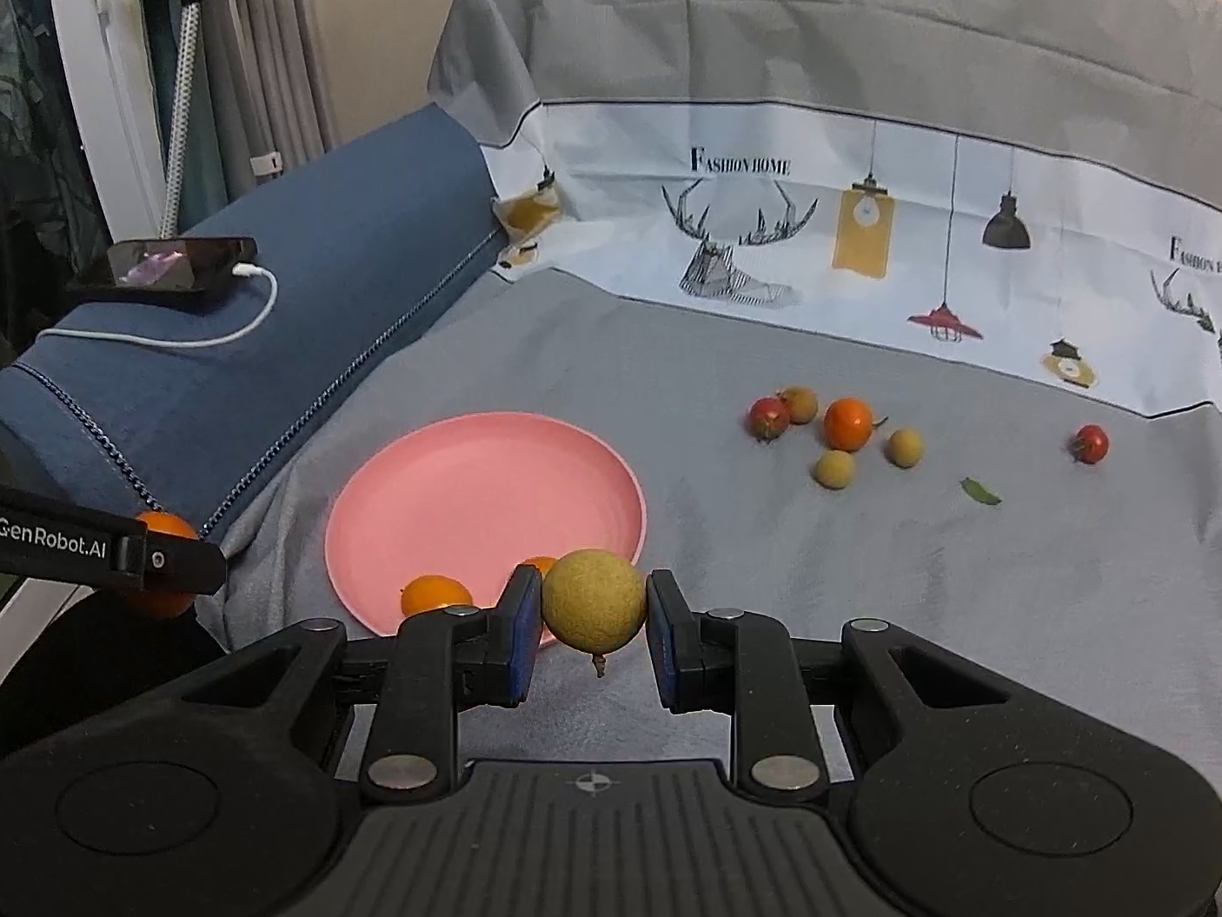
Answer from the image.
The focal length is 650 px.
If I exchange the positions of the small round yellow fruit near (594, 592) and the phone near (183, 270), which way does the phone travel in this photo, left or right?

right

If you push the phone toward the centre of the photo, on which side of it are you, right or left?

left

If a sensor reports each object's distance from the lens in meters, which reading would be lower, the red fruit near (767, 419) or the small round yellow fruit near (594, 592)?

the small round yellow fruit

